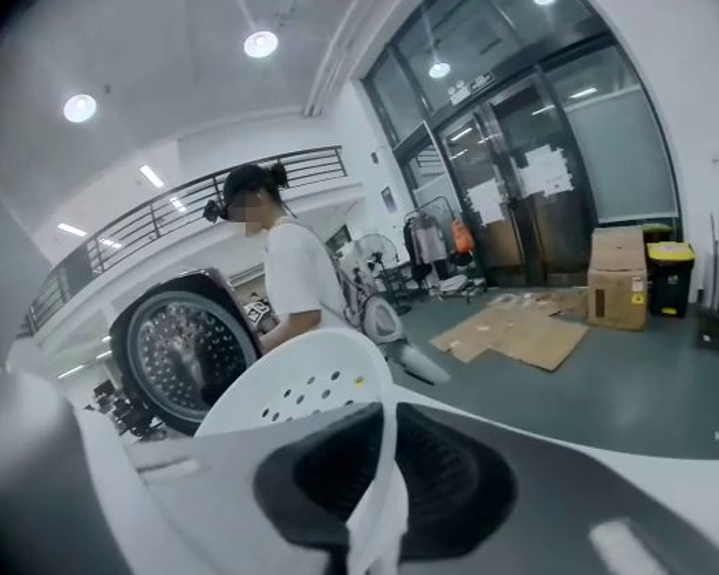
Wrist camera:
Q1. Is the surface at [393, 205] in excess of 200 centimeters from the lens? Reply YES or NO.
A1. YES

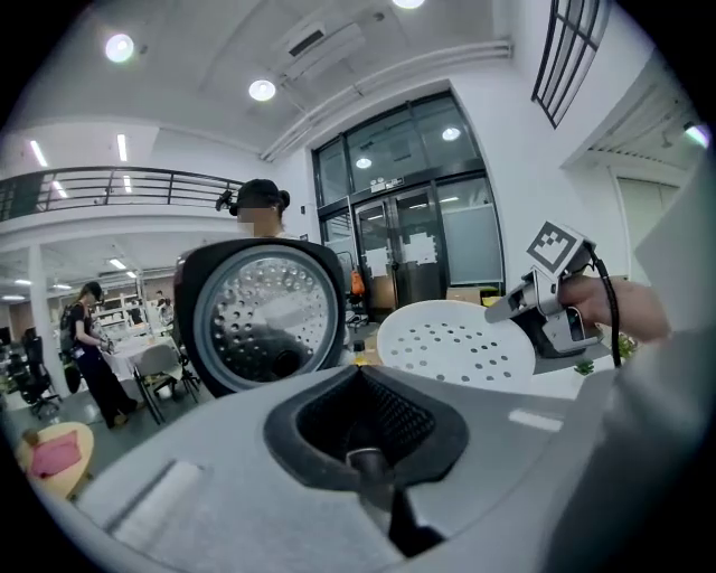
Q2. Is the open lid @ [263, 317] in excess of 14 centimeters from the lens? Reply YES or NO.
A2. YES

